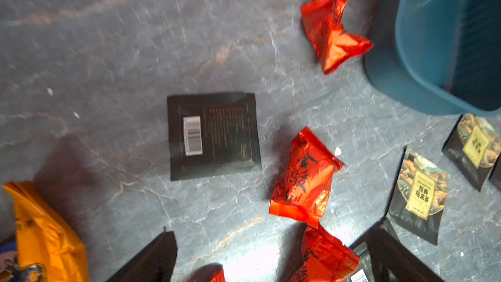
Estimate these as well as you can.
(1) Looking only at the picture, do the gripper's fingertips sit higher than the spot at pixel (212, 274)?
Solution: Yes.
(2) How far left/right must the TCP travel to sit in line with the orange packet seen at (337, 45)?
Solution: 6.8 centimetres to the right to line up with the orange packet seen at (337, 45).
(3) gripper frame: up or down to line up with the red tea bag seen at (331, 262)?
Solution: To aim directly at the red tea bag seen at (331, 262), the end effector must shift, in its own frame, down.
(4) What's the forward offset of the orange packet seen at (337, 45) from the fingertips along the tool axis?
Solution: 16.1 centimetres more.
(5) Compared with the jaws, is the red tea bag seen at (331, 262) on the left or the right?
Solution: Right, I think.
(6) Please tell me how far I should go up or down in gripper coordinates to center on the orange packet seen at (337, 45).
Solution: For the arm to point straight at the orange packet seen at (337, 45), its up/down shift in the gripper's frame is 6.3 centimetres up.
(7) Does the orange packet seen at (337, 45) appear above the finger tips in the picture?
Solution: Yes.
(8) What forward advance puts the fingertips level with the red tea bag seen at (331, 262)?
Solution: Close to 4.8 centimetres.
